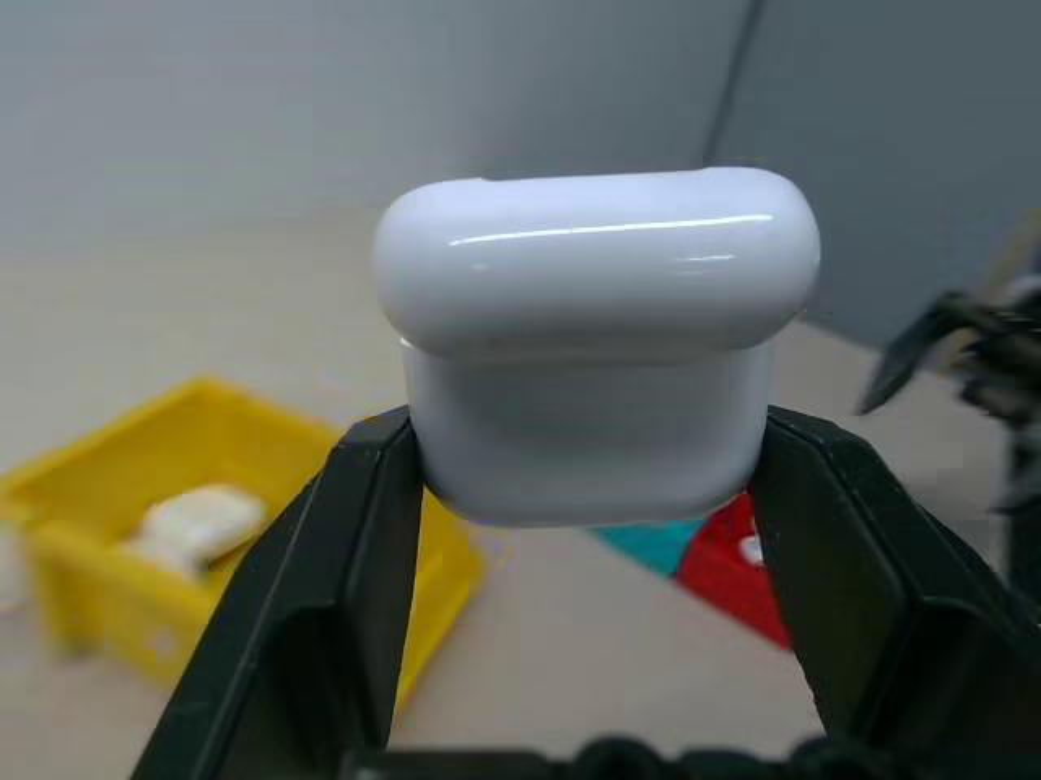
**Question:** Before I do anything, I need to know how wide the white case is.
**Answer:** That'd be about 0.045 meters.

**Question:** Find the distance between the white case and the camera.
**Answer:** Roughly 0.072 meters.

